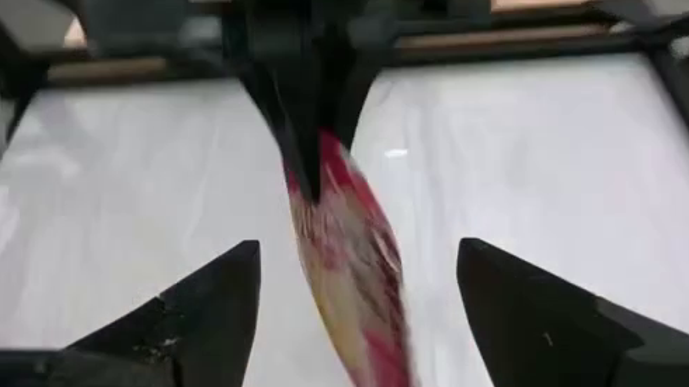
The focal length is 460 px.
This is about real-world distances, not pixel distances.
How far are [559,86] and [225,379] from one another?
0.502m

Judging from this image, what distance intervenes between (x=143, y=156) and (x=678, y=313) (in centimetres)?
49.5

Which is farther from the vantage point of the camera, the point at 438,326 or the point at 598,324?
the point at 438,326

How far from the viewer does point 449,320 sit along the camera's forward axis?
1.204ft

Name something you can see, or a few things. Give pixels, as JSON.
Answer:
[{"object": "bag", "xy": [357, 274]}]

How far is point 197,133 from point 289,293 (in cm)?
21.1

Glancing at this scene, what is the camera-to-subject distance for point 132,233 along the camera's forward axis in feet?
1.372

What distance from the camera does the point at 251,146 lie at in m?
0.469

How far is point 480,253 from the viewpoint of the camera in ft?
0.319

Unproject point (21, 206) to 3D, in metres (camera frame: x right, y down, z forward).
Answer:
(-0.329, 0.014, 0.438)

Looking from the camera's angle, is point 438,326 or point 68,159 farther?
point 68,159

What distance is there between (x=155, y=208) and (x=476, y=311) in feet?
1.299

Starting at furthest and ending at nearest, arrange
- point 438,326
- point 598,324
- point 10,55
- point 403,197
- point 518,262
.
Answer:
point 10,55 > point 403,197 > point 438,326 > point 518,262 > point 598,324

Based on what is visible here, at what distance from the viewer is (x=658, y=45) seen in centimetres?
49.4

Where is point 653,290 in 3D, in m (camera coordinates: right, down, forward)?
(0.240, 0.076, 0.372)

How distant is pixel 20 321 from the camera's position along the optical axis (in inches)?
14.58

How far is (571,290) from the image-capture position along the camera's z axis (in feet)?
0.261

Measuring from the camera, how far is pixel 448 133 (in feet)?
1.524
